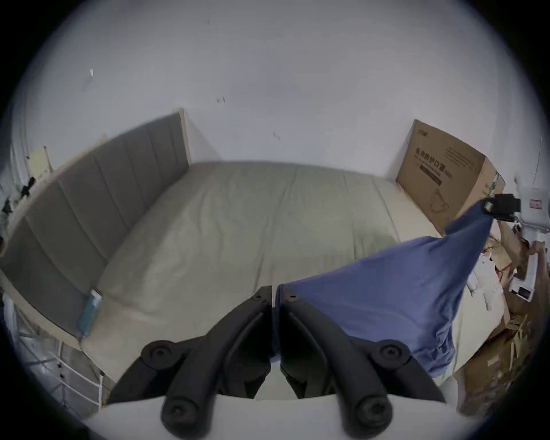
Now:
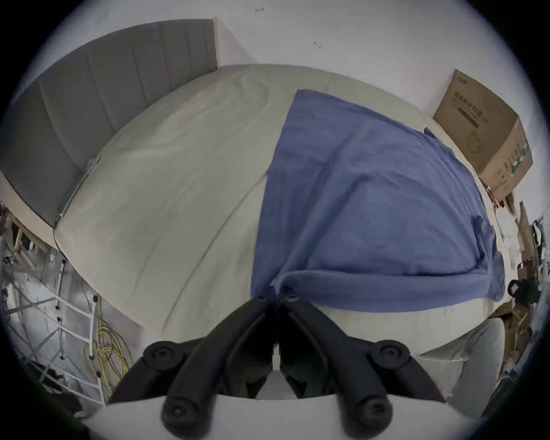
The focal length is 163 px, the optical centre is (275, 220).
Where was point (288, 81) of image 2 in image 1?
[243, 211]
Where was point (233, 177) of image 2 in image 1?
hidden
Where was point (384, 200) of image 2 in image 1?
hidden
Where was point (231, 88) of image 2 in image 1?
[193, 232]
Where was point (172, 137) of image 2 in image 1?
[156, 307]
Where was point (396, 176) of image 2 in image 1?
hidden
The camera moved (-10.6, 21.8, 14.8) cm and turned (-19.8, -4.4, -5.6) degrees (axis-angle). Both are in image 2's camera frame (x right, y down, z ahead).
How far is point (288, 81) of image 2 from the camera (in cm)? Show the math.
Match in image 1: (243, 211)
Lens distortion: too large to triangulate
Estimated depth ≈ 41.3 cm
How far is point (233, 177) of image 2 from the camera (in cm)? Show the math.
Match in image 1: hidden, so can't triangulate
Estimated depth ≈ 18.2 cm
